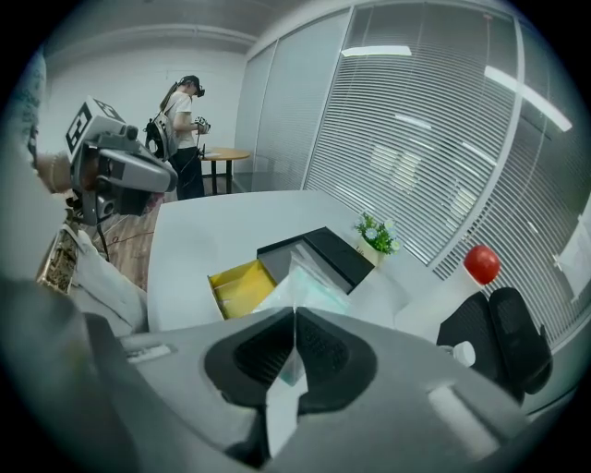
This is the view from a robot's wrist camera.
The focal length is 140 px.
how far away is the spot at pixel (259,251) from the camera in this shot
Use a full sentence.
The spot at pixel (259,251) is at a depth of 31.9 cm.
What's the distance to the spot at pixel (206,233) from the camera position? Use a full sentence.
The range from the camera to the spot at pixel (206,233) is 41.3 cm.
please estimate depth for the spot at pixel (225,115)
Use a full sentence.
The distance between the lens and the spot at pixel (225,115) is 198.3 cm.
